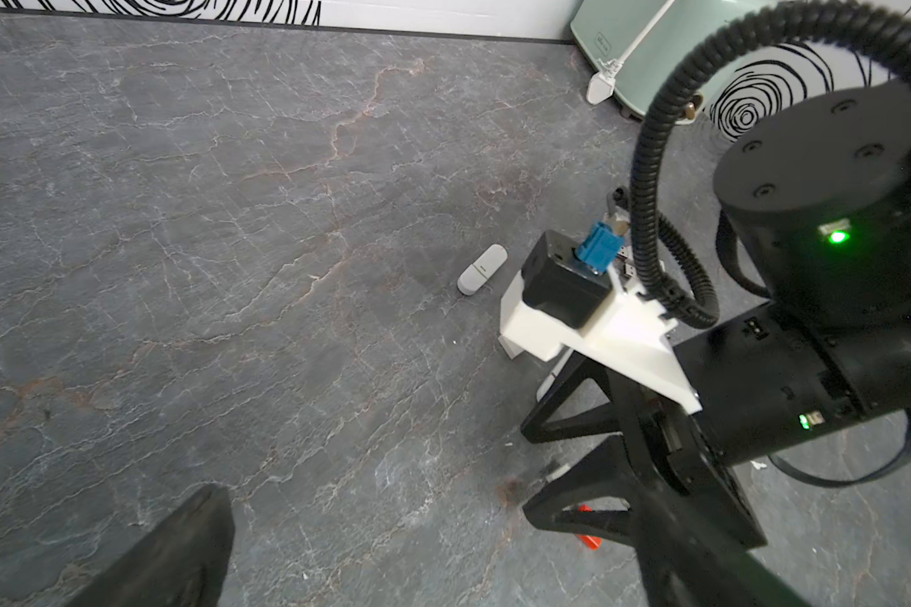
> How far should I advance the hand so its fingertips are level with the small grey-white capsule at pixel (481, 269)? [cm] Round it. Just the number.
24
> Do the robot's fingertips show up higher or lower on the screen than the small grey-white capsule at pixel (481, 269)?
lower
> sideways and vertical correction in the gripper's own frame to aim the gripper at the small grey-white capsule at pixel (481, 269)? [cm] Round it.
right by 4, down by 7
